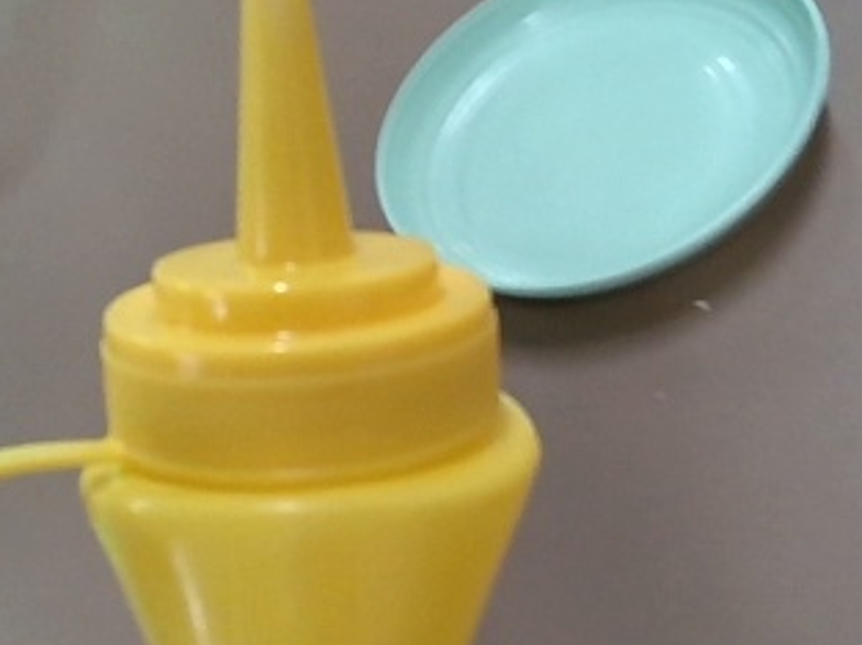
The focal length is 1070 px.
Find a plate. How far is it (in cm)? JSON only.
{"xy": [607, 117], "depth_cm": 47.9}
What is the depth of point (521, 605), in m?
0.378
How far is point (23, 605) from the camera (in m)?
0.476
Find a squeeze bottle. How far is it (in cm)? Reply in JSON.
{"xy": [307, 505], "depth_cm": 9.7}
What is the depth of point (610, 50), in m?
0.498
